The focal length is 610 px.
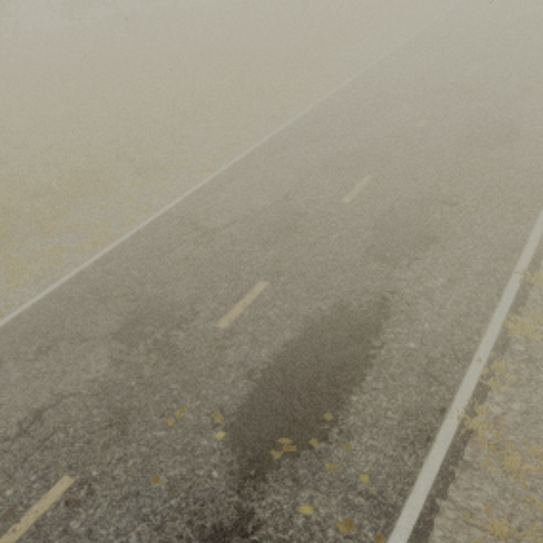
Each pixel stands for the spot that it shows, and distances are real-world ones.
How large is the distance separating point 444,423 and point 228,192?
827 cm

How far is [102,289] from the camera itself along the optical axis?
10812 mm

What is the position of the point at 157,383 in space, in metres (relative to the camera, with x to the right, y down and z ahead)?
(-1.61, 1.58, 8.33)

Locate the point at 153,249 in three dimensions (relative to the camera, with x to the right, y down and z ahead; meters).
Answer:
(-2.35, -0.37, 12.13)

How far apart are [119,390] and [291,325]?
9.41 ft

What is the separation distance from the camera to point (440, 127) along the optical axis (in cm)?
1743

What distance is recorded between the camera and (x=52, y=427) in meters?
7.55

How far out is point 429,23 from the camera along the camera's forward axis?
97.8 feet

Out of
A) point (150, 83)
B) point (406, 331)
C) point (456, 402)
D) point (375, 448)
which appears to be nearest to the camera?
point (375, 448)

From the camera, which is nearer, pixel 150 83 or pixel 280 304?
pixel 280 304

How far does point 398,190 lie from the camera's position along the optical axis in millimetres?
13985

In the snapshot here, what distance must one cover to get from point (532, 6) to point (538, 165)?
18532 millimetres

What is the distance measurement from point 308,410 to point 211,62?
2123 cm

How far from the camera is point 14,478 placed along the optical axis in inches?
265

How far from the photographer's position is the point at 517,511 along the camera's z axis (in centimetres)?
676

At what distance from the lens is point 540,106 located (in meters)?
18.7

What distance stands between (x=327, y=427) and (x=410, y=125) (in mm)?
11837

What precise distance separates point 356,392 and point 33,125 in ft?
54.6

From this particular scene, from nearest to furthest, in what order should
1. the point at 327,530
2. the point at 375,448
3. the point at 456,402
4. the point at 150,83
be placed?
the point at 327,530, the point at 375,448, the point at 456,402, the point at 150,83

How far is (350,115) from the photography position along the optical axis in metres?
18.9

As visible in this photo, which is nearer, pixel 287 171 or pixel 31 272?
pixel 31 272

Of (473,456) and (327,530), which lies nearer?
(327,530)

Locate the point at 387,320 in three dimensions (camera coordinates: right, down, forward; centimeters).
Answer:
(172, 82, 971)
